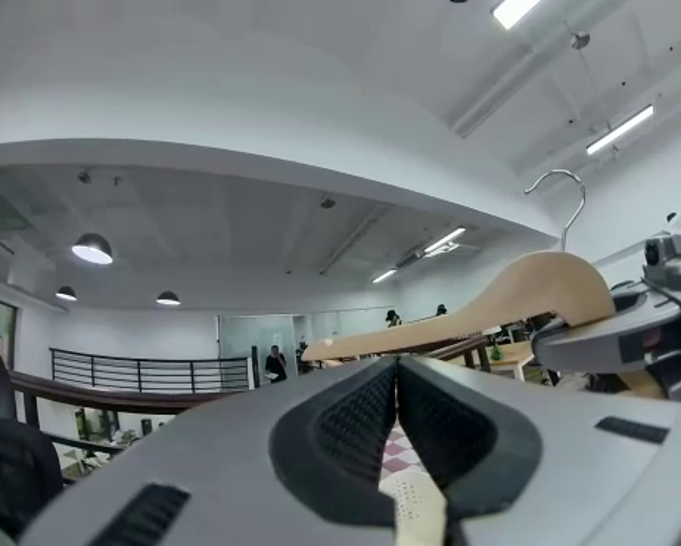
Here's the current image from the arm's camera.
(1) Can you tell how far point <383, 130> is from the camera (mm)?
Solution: ~1686 mm
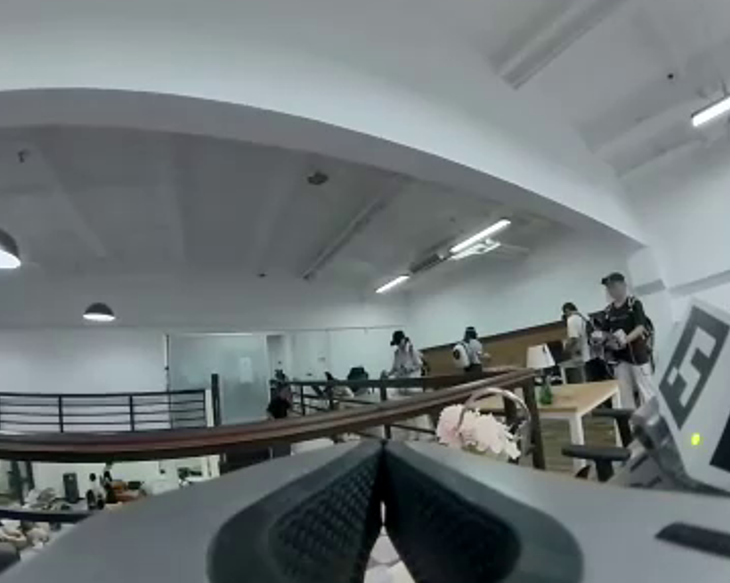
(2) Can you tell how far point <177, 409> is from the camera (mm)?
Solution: ~5326 mm
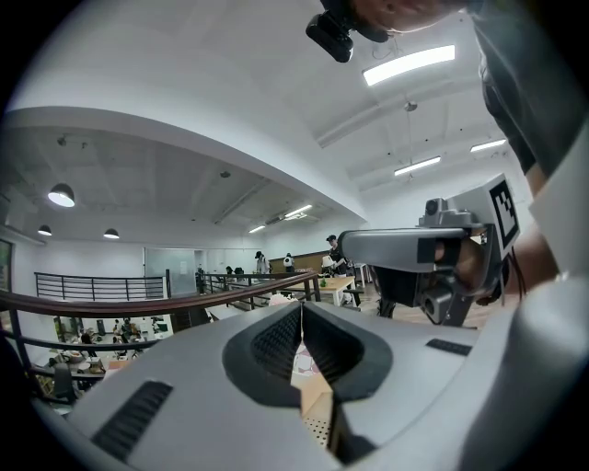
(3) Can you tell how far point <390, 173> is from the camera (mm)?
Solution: ~3649 mm
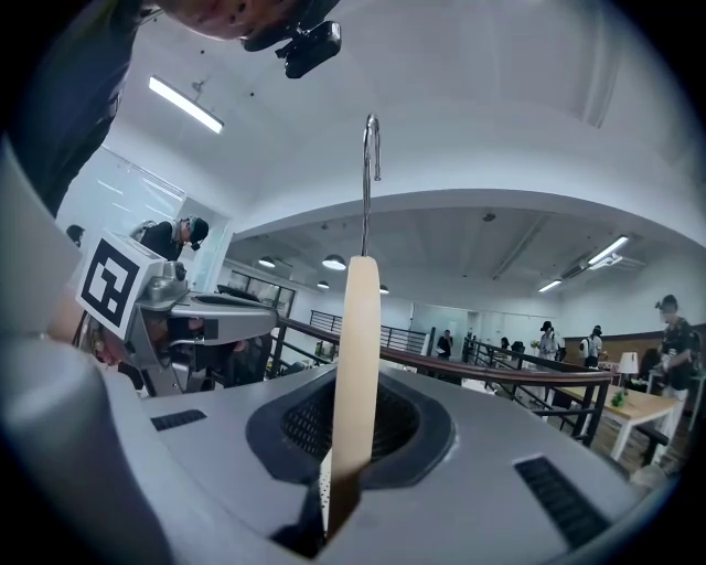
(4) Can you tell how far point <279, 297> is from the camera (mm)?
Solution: ~6841 mm
